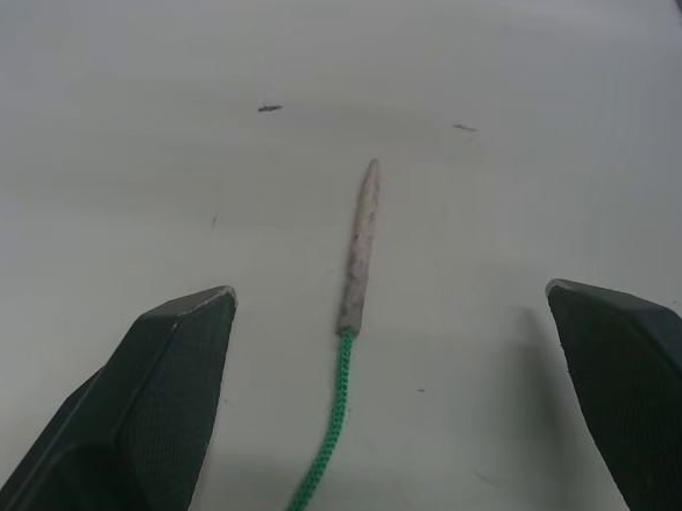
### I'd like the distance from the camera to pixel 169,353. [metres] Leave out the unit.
0.067

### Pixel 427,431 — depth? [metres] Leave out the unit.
0.091

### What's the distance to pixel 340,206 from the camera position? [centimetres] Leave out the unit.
12.0

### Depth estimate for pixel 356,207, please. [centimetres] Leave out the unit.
12.0

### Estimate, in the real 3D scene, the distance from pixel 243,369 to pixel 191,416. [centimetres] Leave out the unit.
2.1

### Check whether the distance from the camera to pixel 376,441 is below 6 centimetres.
No.

